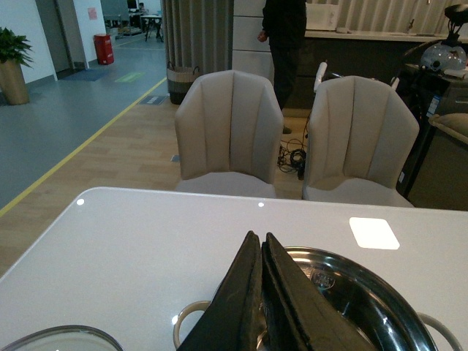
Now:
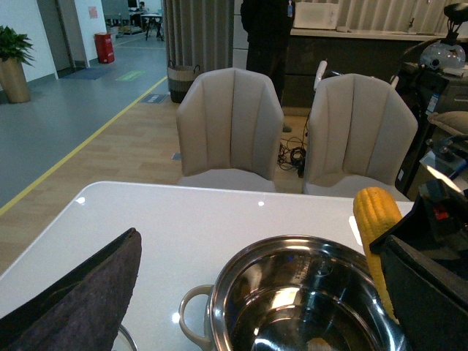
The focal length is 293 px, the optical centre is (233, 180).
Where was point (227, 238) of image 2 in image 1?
[226, 246]
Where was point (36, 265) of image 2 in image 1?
[28, 275]
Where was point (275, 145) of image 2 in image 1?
[274, 149]
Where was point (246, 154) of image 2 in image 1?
[246, 157]
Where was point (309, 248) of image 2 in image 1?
[310, 261]
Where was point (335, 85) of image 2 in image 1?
[335, 88]
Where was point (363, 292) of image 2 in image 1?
[369, 309]
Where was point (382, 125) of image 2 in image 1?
[383, 128]
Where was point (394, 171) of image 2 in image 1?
[395, 174]
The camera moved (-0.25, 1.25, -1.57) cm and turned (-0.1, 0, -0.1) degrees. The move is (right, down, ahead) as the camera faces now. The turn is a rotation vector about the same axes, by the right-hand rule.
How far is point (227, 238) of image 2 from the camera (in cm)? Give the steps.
Match in image 1: (226, 246)
Lens distortion: small
With the camera's turn undone = (226, 246) rotated by (0.1, 0, 0.1) degrees = (226, 245)
Parallax in y = 245 - 238 = 7 px, too small to triangulate
Depth by eye ≈ 63.7 cm
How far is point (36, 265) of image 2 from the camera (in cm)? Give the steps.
Match in image 1: (28, 275)
Lens distortion: small
With the camera's turn undone = (28, 275) rotated by (0.1, 0, 0.1) degrees = (28, 274)
Parallax in y = 274 - 265 = 9 px, too small to triangulate
Depth by eye ≈ 55.8 cm
